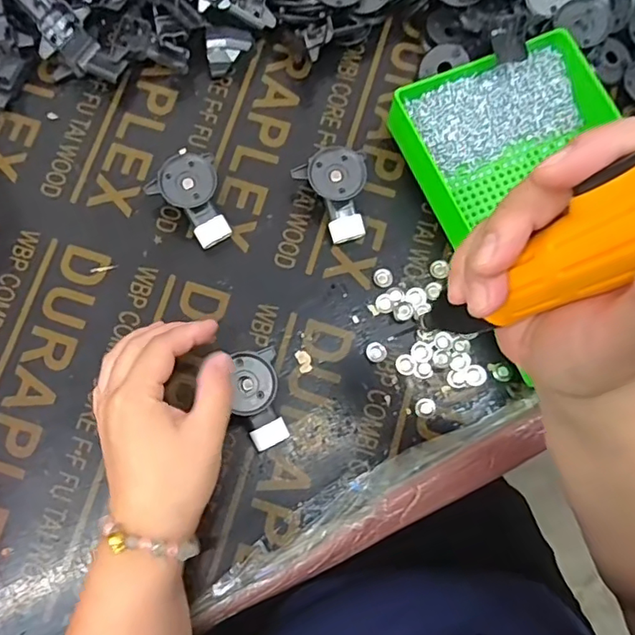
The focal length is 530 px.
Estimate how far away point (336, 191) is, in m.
0.402
